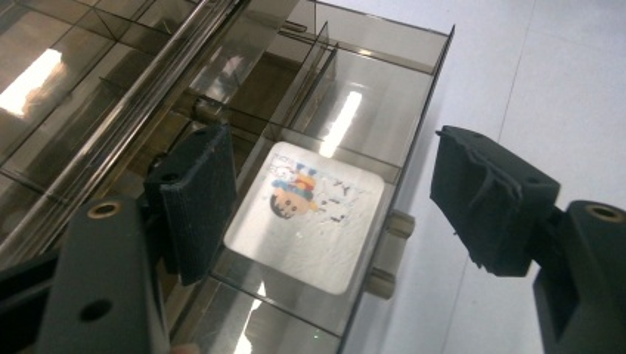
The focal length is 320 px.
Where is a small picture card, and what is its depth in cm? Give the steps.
Location: (300, 224)
Endpoints: (250, 189), (365, 239)
Span in pixels = √((365 − 250)² + (239 − 189)²) = 125 px
Actual span ≈ 5.7 cm
Depth = focal length × actual span / span in pixels = 320 × 5.7 / 125 = 14.6 cm
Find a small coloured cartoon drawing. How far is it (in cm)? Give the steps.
Location: (293, 202)
Endpoints: (273, 192), (311, 190)
Span in pixels = √((311 − 273)² + (192 − 190)²) = 38 px
Actual span ≈ 1.8 cm
Depth = focal length × actual span / span in pixels = 320 × 1.8 / 38 = 15.2 cm
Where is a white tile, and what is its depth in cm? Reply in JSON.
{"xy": [588, 22], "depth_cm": 24.3}
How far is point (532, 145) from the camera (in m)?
0.202
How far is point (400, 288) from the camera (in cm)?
17.0
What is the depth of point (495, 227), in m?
0.074
